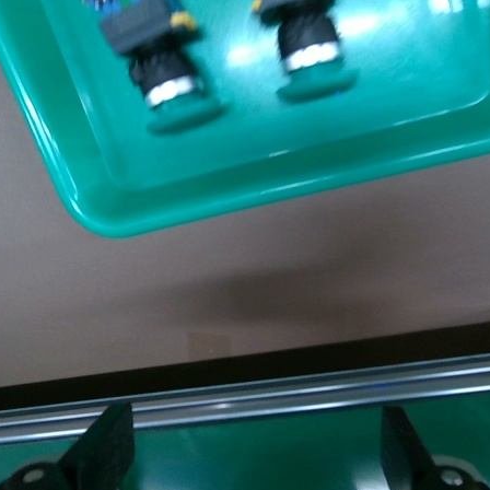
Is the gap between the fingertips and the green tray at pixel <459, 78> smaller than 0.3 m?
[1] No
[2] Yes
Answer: 2
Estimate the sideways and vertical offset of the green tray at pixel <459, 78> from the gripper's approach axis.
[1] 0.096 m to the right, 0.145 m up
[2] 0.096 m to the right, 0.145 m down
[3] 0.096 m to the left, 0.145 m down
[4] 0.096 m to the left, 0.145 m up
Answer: 1
